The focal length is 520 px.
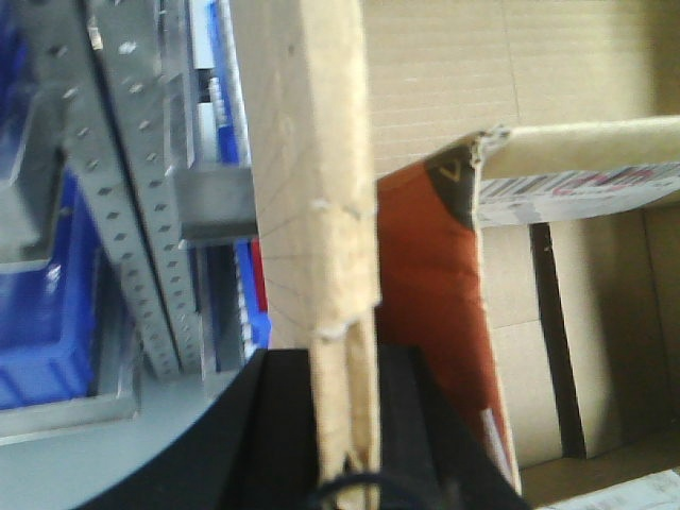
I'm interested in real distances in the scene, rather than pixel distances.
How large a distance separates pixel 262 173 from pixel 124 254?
0.55 metres

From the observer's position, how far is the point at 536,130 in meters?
0.14

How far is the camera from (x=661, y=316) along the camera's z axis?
311 millimetres

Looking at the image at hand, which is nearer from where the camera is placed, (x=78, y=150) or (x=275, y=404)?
(x=275, y=404)

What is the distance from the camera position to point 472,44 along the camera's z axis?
0.986ft

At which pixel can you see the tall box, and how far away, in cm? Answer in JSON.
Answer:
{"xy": [313, 159], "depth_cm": 7.3}

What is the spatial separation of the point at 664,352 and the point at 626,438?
0.183 feet

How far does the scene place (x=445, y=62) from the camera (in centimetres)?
29.6

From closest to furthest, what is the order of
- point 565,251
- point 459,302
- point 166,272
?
point 459,302
point 565,251
point 166,272

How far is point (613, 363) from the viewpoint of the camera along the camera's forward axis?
11.81 inches

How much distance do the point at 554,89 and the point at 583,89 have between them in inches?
0.77

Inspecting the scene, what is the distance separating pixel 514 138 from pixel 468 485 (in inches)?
3.70

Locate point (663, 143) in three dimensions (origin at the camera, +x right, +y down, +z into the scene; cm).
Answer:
(10.6, -2.8, 16.6)

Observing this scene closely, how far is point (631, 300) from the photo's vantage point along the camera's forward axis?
0.31 meters

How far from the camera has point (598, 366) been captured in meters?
0.30

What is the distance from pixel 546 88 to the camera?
0.31m

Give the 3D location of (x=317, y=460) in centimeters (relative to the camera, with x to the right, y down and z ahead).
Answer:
(-0.1, 3.4, 7.7)

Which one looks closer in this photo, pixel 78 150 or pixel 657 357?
pixel 657 357
